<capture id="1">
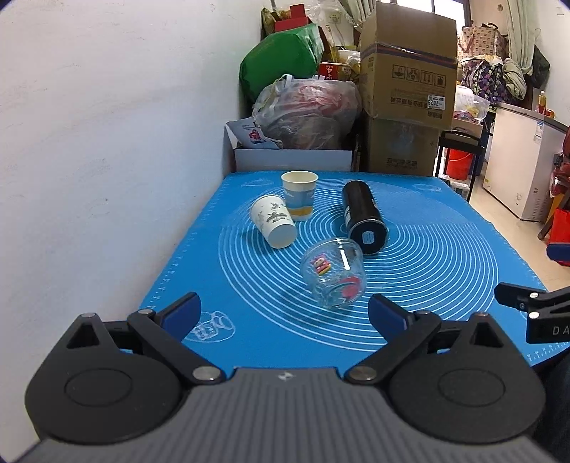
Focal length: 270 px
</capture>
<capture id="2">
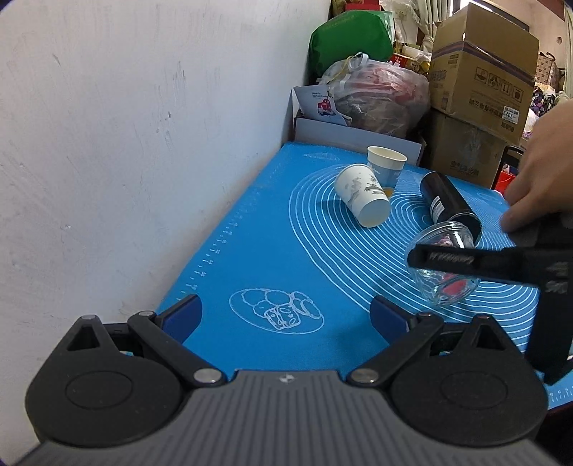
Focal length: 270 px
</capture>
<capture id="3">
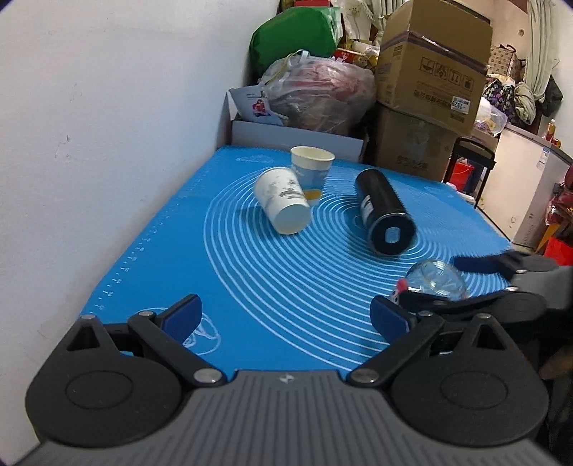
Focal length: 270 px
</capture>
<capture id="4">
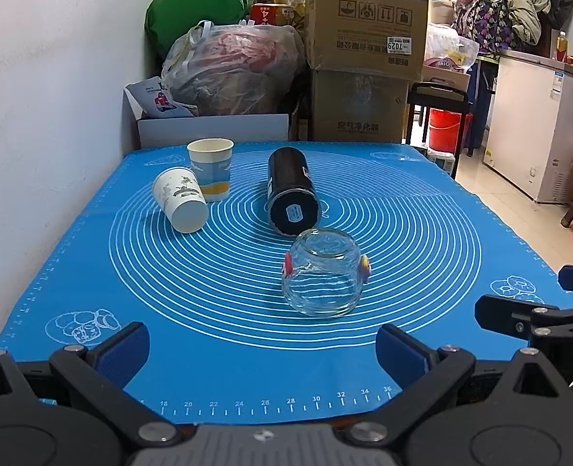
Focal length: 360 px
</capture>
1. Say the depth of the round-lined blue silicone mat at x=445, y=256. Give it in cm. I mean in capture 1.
40.1
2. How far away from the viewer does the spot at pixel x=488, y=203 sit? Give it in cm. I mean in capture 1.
166.1
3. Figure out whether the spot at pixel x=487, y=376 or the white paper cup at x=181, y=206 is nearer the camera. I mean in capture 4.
spot at pixel x=487, y=376
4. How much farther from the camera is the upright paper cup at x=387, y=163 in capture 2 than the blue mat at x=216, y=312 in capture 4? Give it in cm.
5.7
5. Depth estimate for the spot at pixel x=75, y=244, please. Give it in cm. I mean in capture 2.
13.2
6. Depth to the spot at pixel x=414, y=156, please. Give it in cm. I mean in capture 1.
77.2
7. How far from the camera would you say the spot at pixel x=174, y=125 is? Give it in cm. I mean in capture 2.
21.5
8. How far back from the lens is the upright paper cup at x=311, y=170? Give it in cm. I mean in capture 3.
38.9
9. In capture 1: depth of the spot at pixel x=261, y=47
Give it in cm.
75.7
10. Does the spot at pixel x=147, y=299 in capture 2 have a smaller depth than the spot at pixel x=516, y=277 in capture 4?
Yes.
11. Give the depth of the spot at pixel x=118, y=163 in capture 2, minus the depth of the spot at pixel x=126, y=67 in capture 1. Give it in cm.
-10.6
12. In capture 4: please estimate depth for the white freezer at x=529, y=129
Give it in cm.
170.7
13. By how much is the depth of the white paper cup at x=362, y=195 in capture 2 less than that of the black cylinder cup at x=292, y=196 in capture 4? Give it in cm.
8.5
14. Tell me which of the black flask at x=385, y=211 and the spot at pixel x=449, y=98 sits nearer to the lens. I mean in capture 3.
black flask at x=385, y=211
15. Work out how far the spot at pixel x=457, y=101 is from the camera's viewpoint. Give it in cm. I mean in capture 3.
53.6
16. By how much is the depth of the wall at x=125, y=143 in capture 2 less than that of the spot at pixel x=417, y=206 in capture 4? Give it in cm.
37.9
